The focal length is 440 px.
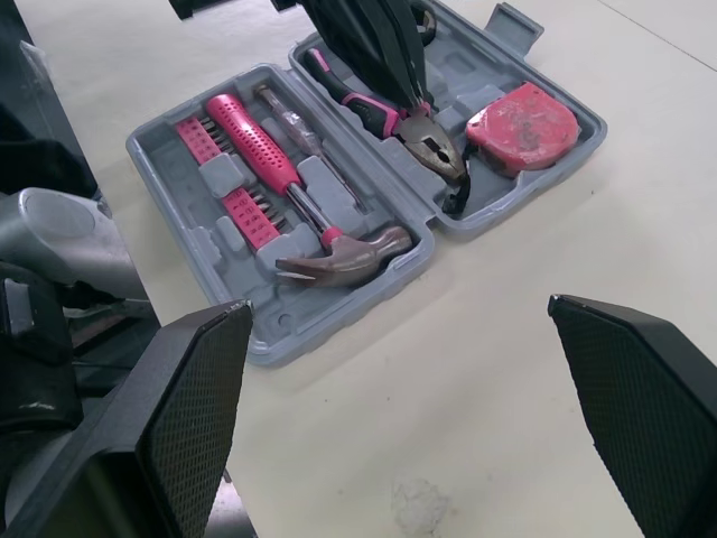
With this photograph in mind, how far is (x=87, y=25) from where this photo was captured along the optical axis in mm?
399

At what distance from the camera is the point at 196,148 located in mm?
292

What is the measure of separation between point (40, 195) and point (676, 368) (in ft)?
1.548

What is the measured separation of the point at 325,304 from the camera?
24.1cm

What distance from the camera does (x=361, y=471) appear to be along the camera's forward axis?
0.693 ft

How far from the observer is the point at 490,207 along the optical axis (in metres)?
0.247

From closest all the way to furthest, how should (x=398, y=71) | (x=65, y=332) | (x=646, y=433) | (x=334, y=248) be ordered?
(x=646, y=433)
(x=398, y=71)
(x=334, y=248)
(x=65, y=332)

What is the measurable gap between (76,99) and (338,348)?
1.001ft

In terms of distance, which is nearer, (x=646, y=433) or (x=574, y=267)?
(x=646, y=433)

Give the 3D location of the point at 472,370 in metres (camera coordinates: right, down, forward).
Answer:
(0.057, 0.051, 0.227)

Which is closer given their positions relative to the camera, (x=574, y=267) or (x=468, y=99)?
(x=574, y=267)

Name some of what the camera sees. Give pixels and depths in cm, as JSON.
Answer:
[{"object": "hammer", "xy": [297, 201], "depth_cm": 26.6}, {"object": "pliers", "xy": [409, 128], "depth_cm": 28.1}, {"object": "red tape measure", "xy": [523, 124], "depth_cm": 26.5}]

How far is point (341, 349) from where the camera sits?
0.238 meters

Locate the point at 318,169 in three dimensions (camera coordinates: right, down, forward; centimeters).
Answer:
(-2.6, -6.3, 27.6)

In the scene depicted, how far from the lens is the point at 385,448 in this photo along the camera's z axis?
21.5 cm

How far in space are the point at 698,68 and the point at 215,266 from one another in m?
0.352

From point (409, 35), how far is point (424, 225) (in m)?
0.102

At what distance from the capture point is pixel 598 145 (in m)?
0.256
